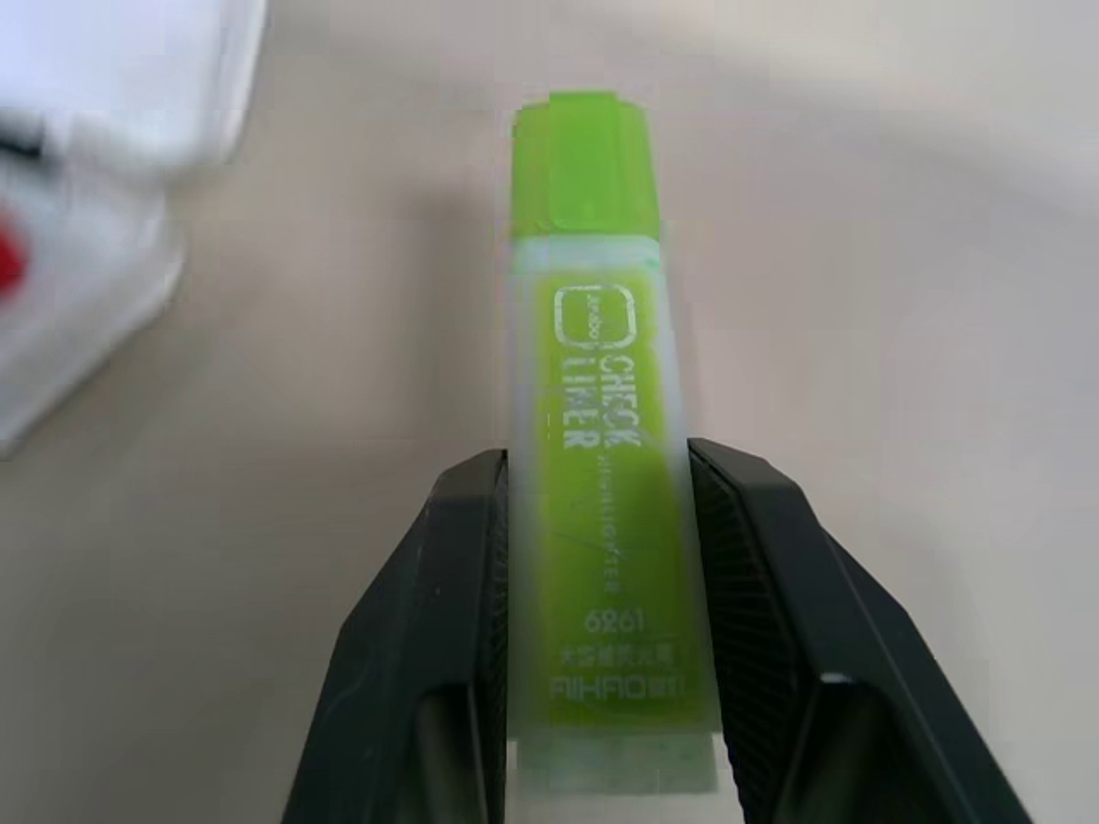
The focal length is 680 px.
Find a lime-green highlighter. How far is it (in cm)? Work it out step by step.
Pixel: (595, 447)
Opposite edges: (515, 446), (685, 440)
Size in pixels = √((685 − 515)² + (446 − 440)²) = 170 px
Actual size ≈ 2.1 cm
Distance = focal length × actual size / size in pixels = 680 × 2.1 / 170 = 8.4 cm
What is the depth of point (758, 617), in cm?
6.3
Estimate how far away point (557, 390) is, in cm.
8.8
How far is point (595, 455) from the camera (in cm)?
8.4
